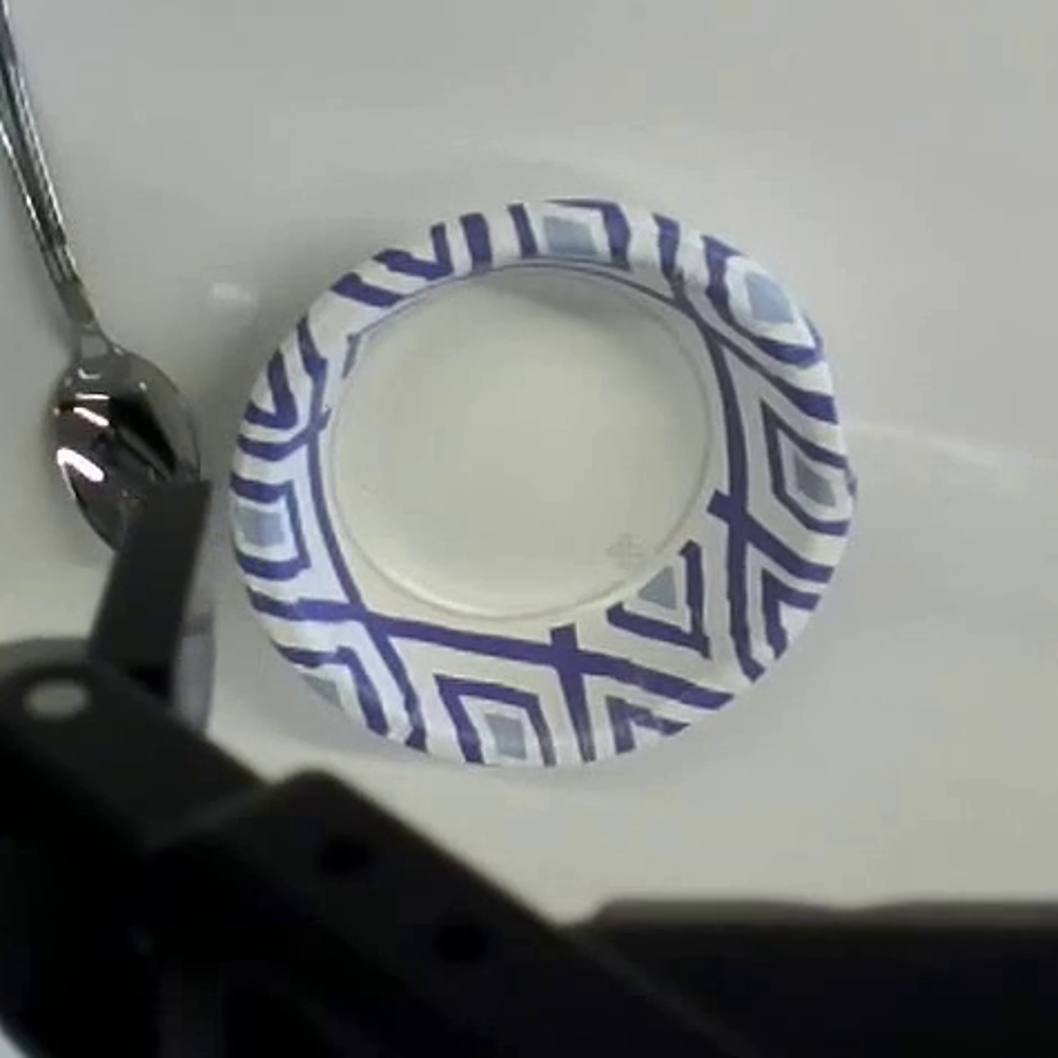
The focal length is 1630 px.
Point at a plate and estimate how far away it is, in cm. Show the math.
Pixel: (537, 486)
Endpoints: (237, 553), (839, 417)
Size in the image = sqrt((839 - 237)^2 + (553 - 417)^2) = 617 px
Actual size ≈ 14.8 cm
Distance from the camera = focal length * actual size / size in the image = 1630 * 14.8 / 617 = 39.1 cm
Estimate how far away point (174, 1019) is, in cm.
9.7
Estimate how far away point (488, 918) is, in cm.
8.8
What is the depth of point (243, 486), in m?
0.390
